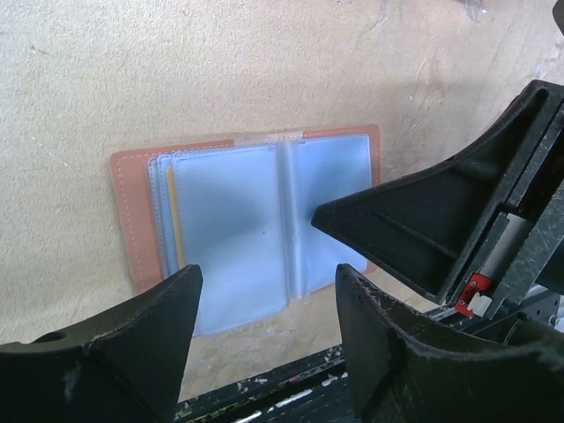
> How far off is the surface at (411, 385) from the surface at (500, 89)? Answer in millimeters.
299 millimeters.
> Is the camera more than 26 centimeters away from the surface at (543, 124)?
No.
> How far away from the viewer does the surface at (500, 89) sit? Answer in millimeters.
281 millimeters.
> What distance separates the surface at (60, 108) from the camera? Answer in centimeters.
14.0 centimeters.
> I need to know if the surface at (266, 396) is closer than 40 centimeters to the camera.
Yes.
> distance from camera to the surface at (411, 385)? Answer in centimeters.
6.4 centimeters.
